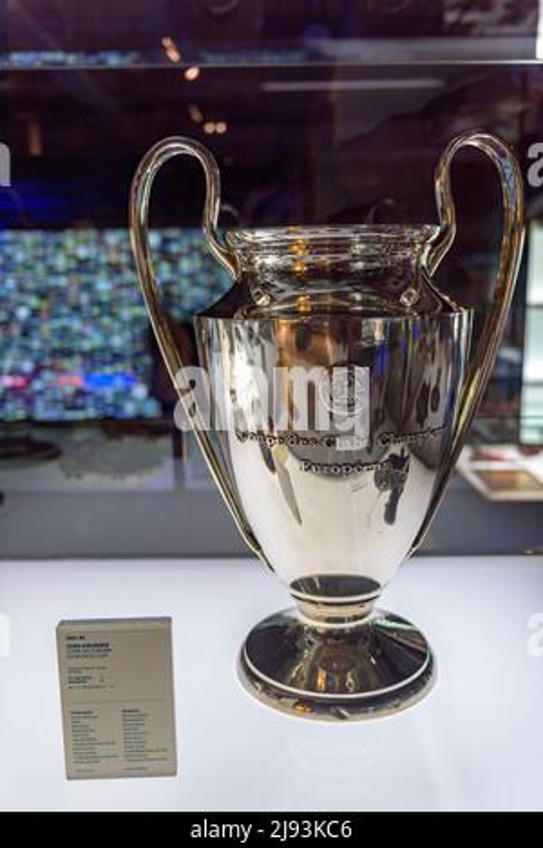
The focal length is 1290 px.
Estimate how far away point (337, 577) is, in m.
1.622
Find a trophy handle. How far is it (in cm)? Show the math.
Pixel: (156, 299)
Endpoints: (160, 143), (254, 552)
Span in pixels = √((254 − 160)² + (552 − 143)²) = 420 px
Physical span ≈ 52.1 cm
Distance = focal length × physical span ÷ span in pixels = 1290 × 52.1 ÷ 420 = 160.0 cm
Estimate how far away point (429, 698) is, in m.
1.629
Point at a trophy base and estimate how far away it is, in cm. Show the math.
Pixel: (337, 666)
Endpoints: (239, 664), (433, 669)
Span in pixels = √((433 − 239)² + (669 − 664)²) = 194 px
Physical span ≈ 24.7 cm
Distance = focal length × physical span ÷ span in pixels = 1290 × 24.7 ÷ 194 = 164.2 cm
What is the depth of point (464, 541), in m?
2.167
